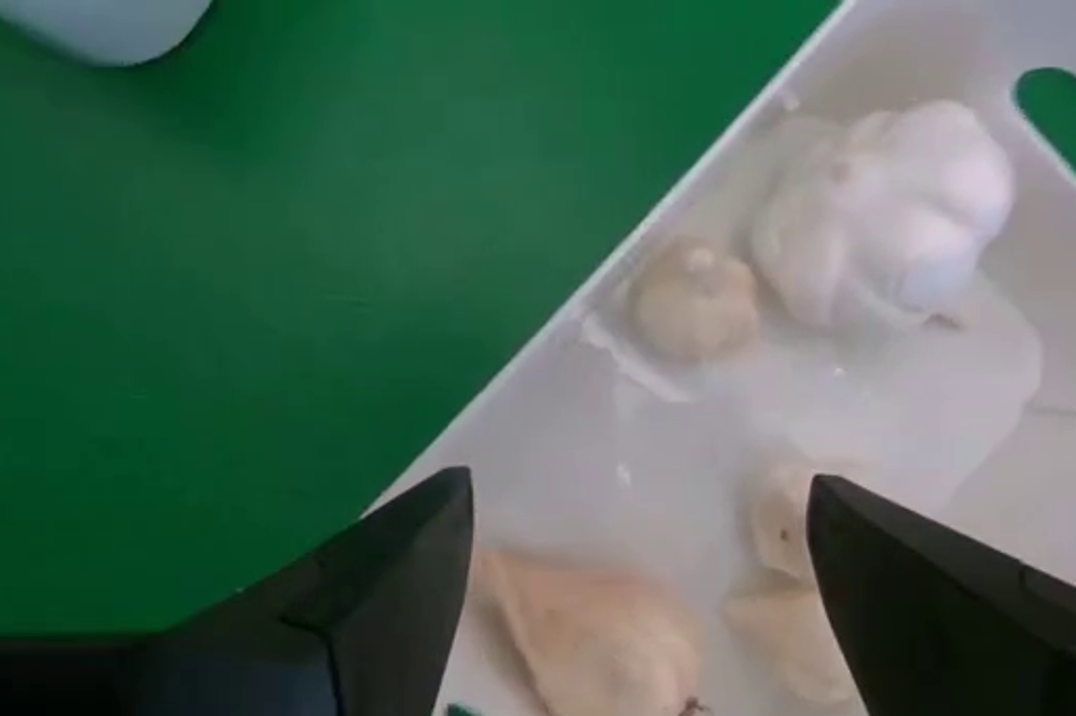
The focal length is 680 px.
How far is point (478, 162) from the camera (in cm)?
19.5
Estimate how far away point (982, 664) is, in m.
0.068
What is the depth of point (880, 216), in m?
0.156
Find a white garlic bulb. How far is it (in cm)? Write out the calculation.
Position in the image: (779, 618)
Opposite edges: (767, 593), (810, 699)
Size in pixels = √((810 − 767)² + (699 − 593)²) = 114 px
Real size ≈ 3.1 cm
Depth = focal length × real size / size in pixels = 680 × 3.1 / 114 = 18.5 cm
